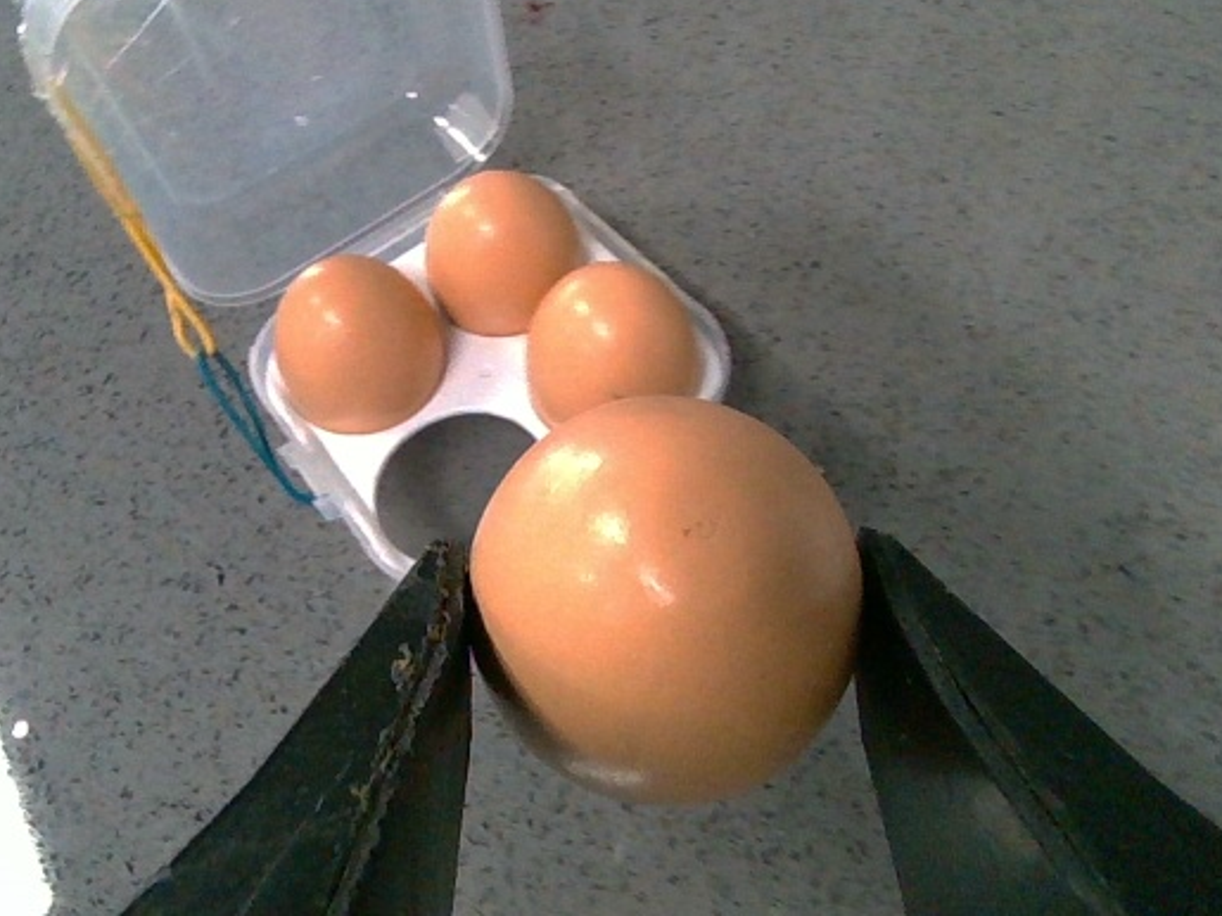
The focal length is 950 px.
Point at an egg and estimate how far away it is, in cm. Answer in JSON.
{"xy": [667, 565], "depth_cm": 8.4}
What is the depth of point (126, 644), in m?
0.244
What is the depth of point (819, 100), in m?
0.339
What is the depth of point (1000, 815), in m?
0.068
